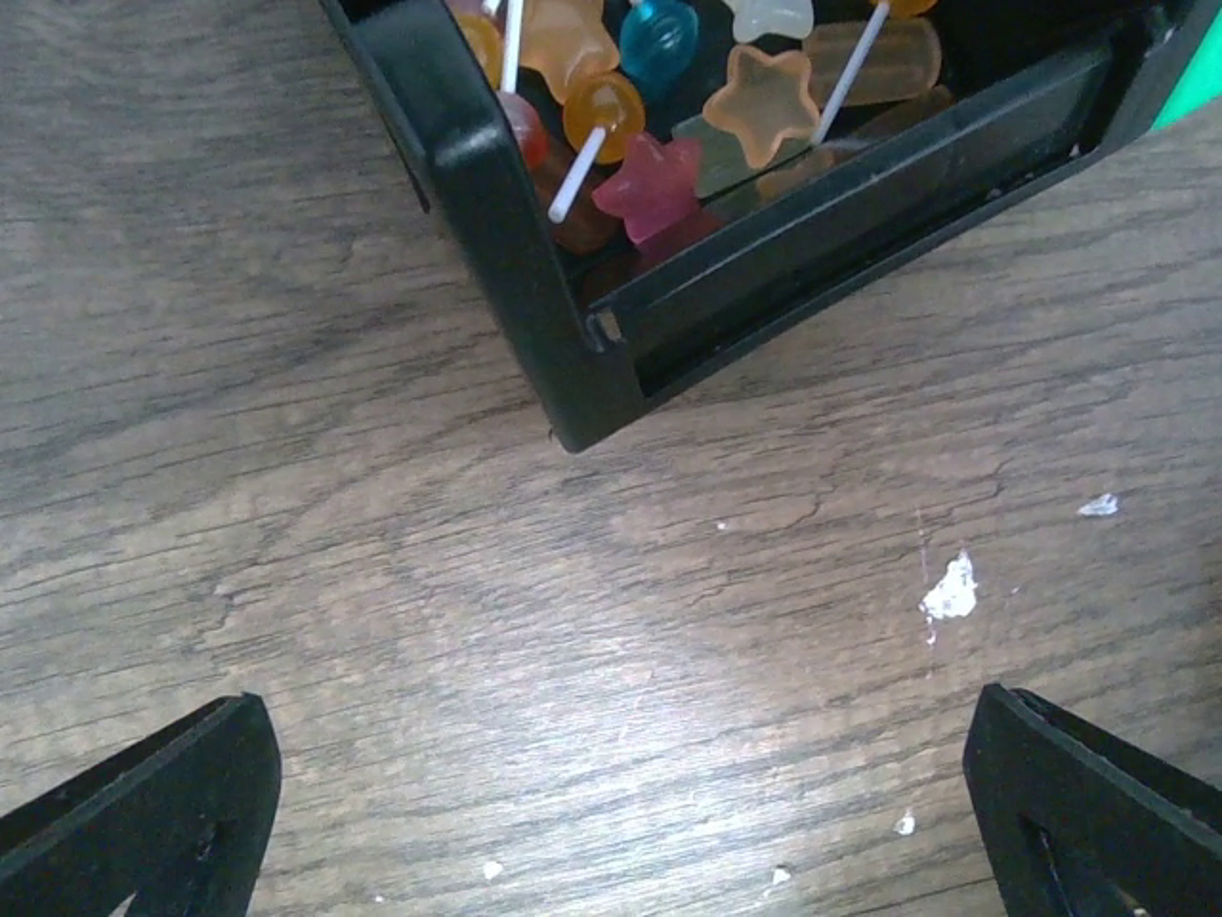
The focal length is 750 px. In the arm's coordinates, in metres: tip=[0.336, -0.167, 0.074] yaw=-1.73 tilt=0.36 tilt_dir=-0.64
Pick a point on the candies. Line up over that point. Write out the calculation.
Candies: pixel (650, 182)
Going straight down, the gripper lands at: (570, 592)
Offset right in the picture ≈ 0.014 m
Offset up in the picture ≈ 0.081 m
Picture right, in the arm's axes = (cos(yaw), sin(yaw)) = (cos(-1.73), sin(-1.73)) = (-0.159, -0.987)
Picture up, in the arm's axes = (-sin(yaw), cos(yaw)) = (0.987, -0.159)
Move = offset right · picture right + offset up · picture up = 0.014 · (-0.159, -0.987) + 0.081 · (0.987, -0.159) = (0.078, -0.027) m
Goal = tip + move = (0.336, -0.167) + (0.078, -0.027) = (0.414, -0.194) m
Distance to move = √(0.078² + (-0.027)²) = 0.083 m
Lined up before the move (within 0.02 m)? 0.083 ≥ 0.02, so no
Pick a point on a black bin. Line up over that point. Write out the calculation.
Black bin: pixel (516, 287)
Going straight down, the gripper lands at: (570, 592)
Offset right in the picture ≈ -0.012 m
Offset up in the picture ≈ 0.057 m
Picture right, in the arm's axes = (cos(yaw), sin(yaw)) = (cos(-1.73), sin(-1.73)) = (-0.159, -0.987)
Picture up, in the arm's axes = (-sin(yaw), cos(yaw)) = (0.987, -0.159)
Move = offset right · picture right + offset up · picture up = -0.012 · (-0.159, -0.987) + 0.057 · (0.987, -0.159) = (0.058, 0.003) m
Goal = tip + move = (0.336, -0.167) + (0.058, 0.003) = (0.394, -0.164) m
Distance to move = √(0.058² + 0.003²) = 0.058 m
Lined up before the move (within 0.02 m)? 0.058 ≥ 0.02, so no
